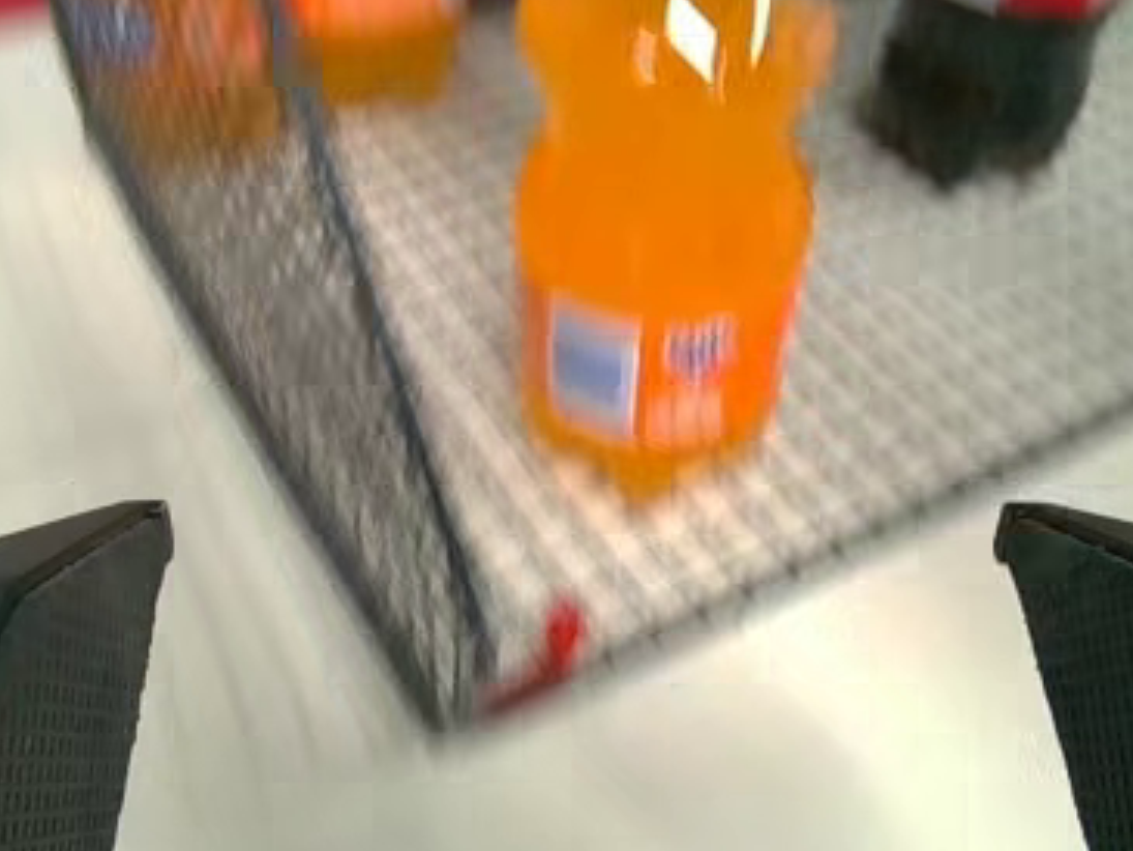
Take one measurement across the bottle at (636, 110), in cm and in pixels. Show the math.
Actual size: about 5.0 cm
Endpoints: (541, 99), (800, 130)
Apparent size = sqrt((800 - 541)^2 + (130 - 99)^2) = 261 px
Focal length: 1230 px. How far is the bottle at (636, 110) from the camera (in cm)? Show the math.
Depth = focal length * actual size / apparent size = 1230 * 5.0 / 261 = 23.6 cm
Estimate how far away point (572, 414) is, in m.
0.287
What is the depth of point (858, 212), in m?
0.378
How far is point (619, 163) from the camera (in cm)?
22.5
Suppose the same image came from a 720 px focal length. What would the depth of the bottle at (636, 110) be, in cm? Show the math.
Depth = focal length * actual size / apparent size = 720 * 5.0 / 261 = 13.8 cm
